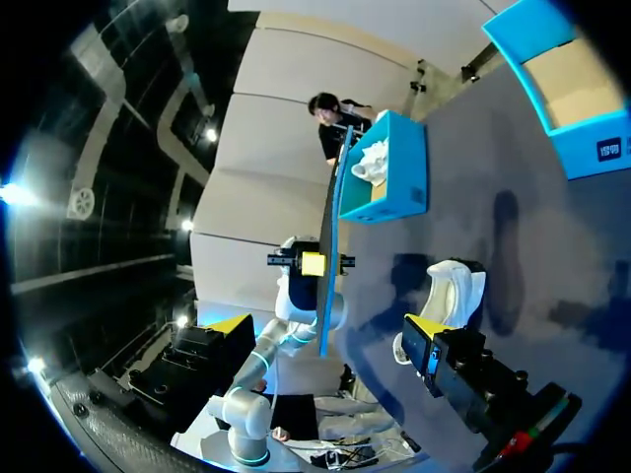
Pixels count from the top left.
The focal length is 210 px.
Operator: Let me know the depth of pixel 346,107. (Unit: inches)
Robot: 56.9
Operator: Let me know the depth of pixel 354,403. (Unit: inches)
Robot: 45.9
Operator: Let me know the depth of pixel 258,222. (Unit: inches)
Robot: 68.5
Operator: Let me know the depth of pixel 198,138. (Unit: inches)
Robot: 159.3
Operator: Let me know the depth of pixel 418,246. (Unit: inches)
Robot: 21.9
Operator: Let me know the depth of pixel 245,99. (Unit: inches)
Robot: 62.2
